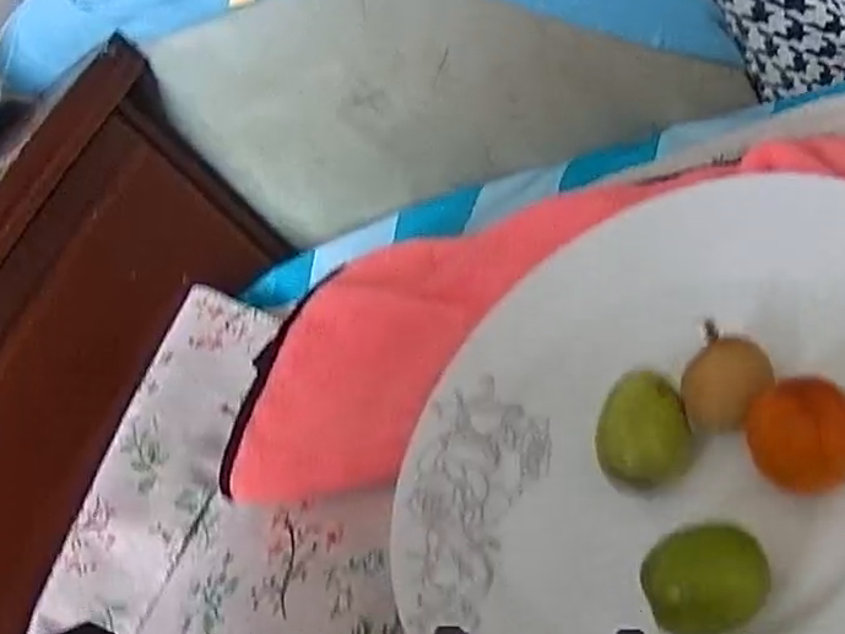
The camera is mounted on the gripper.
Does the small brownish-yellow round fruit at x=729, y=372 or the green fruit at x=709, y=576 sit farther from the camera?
The small brownish-yellow round fruit
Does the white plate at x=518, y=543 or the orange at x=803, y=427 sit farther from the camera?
The white plate
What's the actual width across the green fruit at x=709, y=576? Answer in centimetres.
3.1 centimetres
